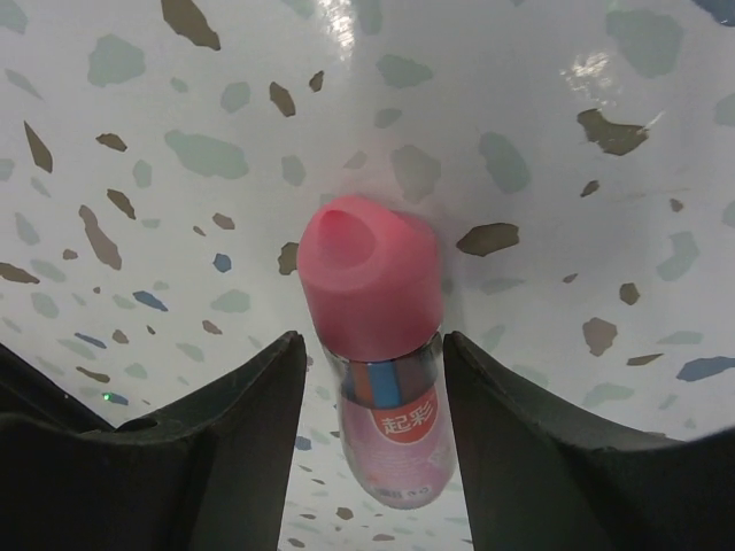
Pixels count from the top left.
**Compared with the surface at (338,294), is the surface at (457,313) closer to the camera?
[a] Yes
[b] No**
b

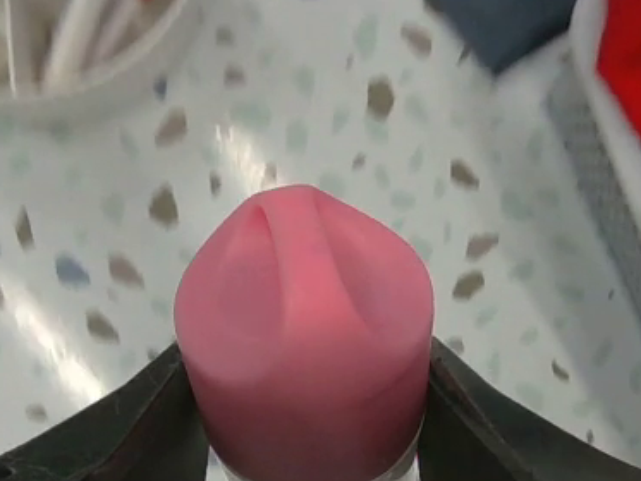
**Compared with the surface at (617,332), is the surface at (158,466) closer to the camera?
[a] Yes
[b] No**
a

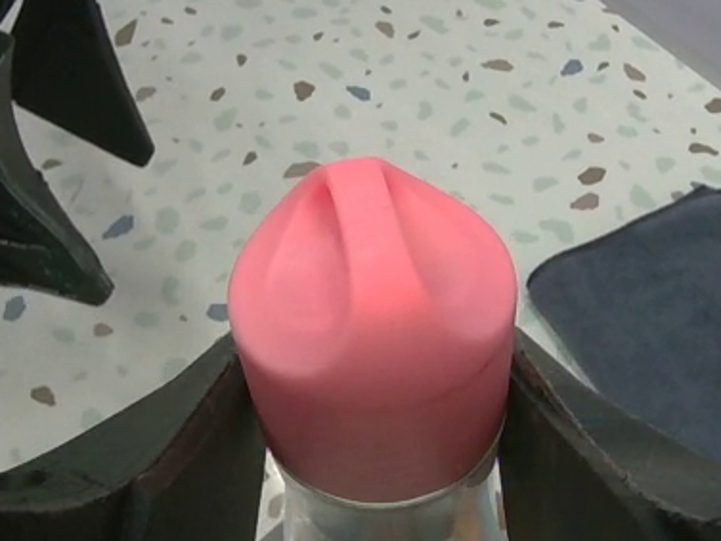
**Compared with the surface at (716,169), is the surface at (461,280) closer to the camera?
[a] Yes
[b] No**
a

